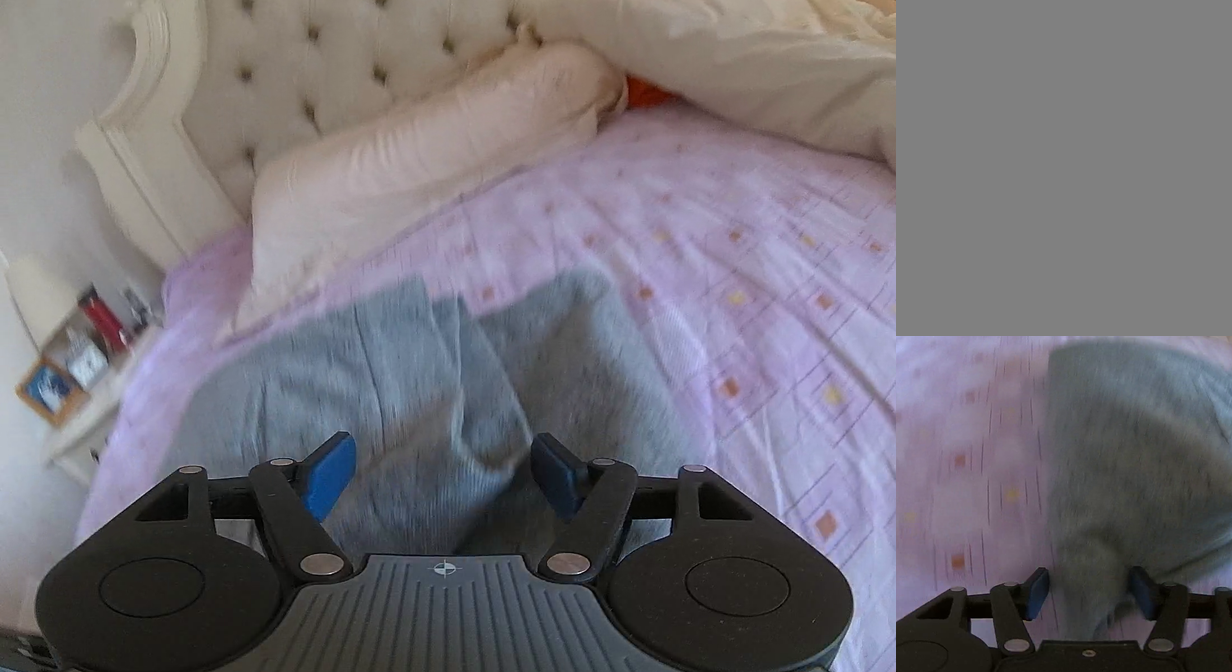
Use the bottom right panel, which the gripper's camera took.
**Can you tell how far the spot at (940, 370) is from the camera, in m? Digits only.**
0.23

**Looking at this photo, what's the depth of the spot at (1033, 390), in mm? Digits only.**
216

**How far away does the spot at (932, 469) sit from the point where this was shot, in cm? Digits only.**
17

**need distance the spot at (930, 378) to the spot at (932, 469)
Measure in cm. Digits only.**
14

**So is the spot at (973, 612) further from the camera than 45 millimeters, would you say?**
yes

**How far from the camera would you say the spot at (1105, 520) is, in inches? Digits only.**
6

